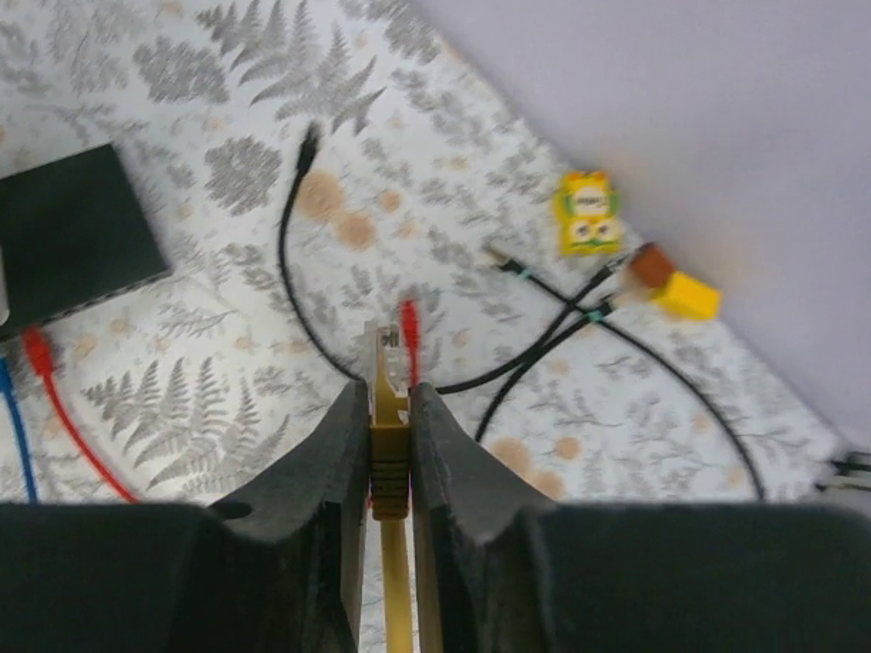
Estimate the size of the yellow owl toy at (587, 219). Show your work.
True size ~ 7.0 cm
Opposite edges: (582, 173), (591, 253)
Size in the image = sqrt((591 - 582)**2 + (253 - 173)**2) = 81 px
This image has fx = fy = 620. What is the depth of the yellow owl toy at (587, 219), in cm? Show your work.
Distance = focal length * true size / size in the image = 620 * 7.0 / 81 = 53.6 cm
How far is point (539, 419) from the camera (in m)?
0.51
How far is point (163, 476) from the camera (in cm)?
44.0
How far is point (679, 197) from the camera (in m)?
0.49
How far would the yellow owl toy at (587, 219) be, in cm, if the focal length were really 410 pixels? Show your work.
Distance = focal length * true size / size in the image = 410 * 7.0 / 81 = 35.4 cm
